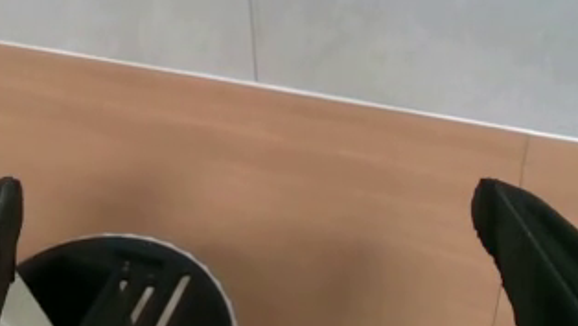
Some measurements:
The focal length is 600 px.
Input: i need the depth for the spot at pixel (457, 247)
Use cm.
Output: 58.7 cm
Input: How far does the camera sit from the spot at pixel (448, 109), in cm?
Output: 68.3 cm
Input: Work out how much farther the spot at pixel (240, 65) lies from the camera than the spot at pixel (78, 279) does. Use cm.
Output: 44.8 cm
